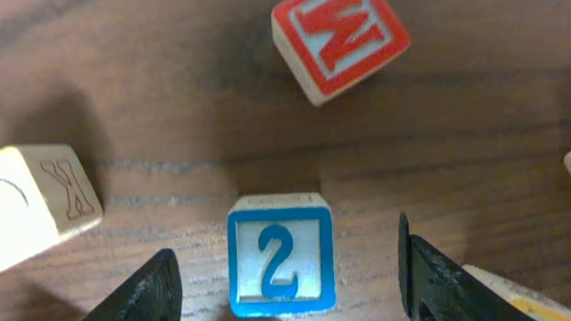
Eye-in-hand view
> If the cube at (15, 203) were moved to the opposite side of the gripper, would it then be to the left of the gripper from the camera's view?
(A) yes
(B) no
(B)
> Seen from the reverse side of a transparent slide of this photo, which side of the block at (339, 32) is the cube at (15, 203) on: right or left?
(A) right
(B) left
(A)
